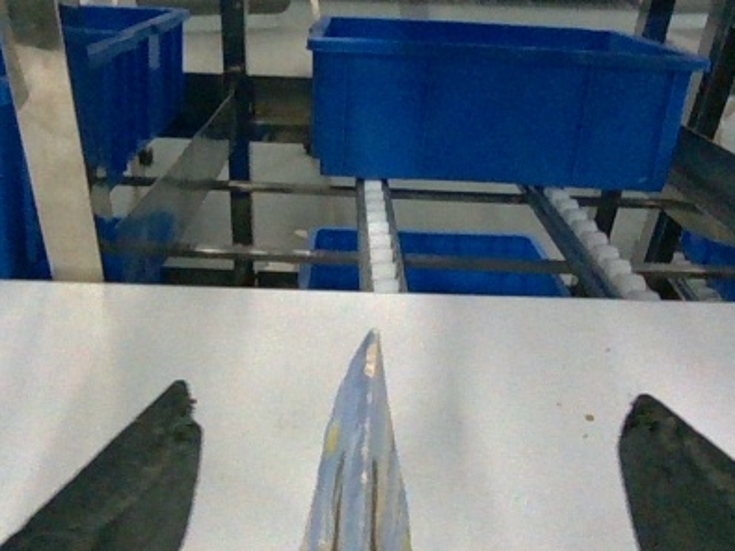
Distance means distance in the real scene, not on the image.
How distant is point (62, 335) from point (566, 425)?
31.8 cm

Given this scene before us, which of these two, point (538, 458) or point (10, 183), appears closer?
point (538, 458)

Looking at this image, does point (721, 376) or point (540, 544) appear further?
point (721, 376)

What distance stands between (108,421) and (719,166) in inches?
32.63

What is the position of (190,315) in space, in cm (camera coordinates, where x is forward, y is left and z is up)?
(50.1, 11.8, -2.7)

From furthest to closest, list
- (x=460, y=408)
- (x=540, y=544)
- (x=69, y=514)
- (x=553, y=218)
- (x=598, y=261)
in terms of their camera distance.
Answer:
(x=553, y=218), (x=598, y=261), (x=460, y=408), (x=540, y=544), (x=69, y=514)

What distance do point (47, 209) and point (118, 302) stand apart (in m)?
0.078

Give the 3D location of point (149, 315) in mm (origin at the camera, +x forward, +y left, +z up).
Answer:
(499, 146, -27)

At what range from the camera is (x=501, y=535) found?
14.85 inches

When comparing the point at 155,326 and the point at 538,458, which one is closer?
the point at 538,458

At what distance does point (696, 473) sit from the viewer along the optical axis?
3.47 inches

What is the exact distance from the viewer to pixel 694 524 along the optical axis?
85 mm

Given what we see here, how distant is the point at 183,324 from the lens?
0.494m

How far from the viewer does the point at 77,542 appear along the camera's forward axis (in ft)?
0.233

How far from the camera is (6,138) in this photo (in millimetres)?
554

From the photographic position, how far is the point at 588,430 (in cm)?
43.7

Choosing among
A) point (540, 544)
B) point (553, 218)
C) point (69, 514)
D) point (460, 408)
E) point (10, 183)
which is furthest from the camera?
point (553, 218)

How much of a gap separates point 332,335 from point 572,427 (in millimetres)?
159

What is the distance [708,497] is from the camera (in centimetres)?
8.4

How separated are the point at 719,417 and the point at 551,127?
1.753 ft

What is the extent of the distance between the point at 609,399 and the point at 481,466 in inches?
3.93

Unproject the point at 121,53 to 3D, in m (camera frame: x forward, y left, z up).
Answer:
(0.799, 0.269, 0.244)

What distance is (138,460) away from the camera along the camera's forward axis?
8.3 centimetres
